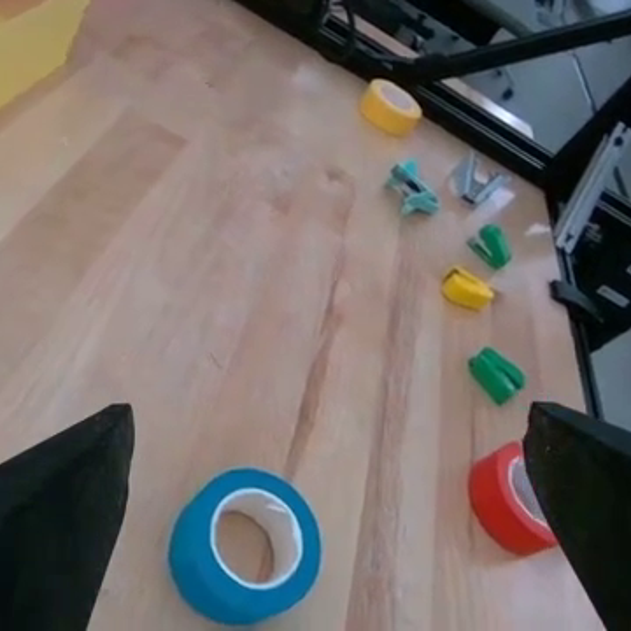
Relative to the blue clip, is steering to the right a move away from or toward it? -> Toward
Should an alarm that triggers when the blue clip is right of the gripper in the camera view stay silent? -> No
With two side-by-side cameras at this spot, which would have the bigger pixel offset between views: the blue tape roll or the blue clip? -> The blue tape roll
